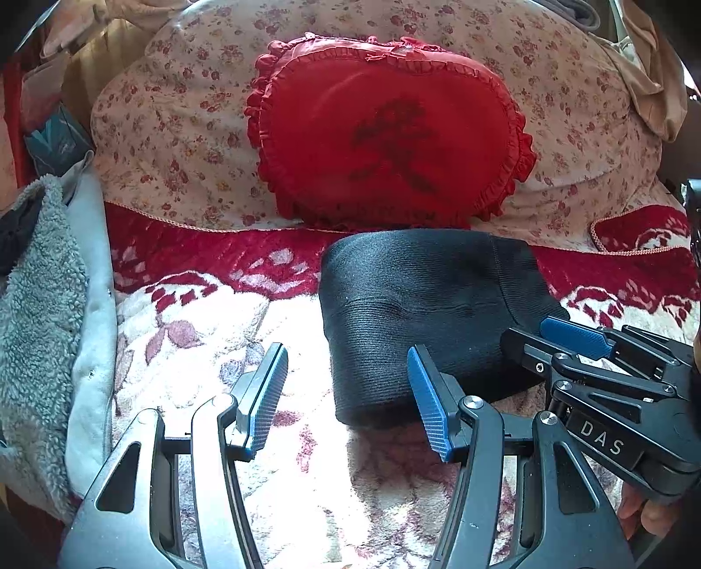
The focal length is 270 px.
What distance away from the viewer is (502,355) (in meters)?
0.15

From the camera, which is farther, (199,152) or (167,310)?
(199,152)

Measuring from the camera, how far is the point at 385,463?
155 mm

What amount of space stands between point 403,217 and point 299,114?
0.647 ft

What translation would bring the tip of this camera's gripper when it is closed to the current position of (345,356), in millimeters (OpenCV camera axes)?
(-1, 5, 21)

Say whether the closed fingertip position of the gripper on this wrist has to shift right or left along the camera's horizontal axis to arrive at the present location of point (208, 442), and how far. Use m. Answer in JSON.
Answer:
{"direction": "left", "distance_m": 0.037}

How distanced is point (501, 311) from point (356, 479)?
0.16 m

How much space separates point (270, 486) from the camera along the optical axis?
14.3cm

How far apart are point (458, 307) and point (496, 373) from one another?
59 mm

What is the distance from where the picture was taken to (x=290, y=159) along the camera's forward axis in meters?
0.32

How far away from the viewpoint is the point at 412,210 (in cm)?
35.1

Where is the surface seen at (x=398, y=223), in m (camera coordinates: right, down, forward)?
(0.073, -0.088, 0.366)

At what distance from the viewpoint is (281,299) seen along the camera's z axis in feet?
0.83

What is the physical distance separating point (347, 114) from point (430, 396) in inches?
12.43

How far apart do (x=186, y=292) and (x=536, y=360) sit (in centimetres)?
33.3

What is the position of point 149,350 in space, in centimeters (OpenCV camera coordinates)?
(-20.5, 6.6, 21.9)

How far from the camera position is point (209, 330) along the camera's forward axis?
0.765 feet

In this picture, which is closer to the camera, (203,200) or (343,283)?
(343,283)

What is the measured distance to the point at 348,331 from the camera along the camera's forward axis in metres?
0.16

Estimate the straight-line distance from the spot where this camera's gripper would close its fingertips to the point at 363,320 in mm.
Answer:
38

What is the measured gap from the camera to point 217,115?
0.39m

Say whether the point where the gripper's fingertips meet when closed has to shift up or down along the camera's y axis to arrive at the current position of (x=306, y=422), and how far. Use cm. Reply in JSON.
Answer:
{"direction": "down", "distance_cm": 6.4}

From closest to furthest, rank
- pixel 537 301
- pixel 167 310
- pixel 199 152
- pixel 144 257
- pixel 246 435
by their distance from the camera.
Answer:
1. pixel 246 435
2. pixel 537 301
3. pixel 167 310
4. pixel 144 257
5. pixel 199 152

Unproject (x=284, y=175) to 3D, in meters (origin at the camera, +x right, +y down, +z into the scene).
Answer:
(-0.084, -0.149, 0.333)

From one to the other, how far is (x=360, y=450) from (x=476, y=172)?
35.5 cm

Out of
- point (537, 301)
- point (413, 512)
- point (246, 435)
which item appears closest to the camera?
point (246, 435)

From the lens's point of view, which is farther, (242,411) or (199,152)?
(199,152)
